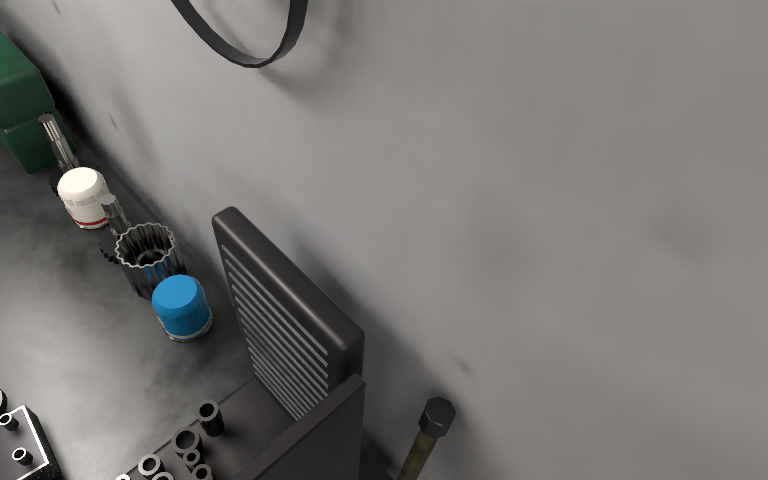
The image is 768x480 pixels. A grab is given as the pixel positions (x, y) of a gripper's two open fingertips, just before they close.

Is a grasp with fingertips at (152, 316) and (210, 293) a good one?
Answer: Yes

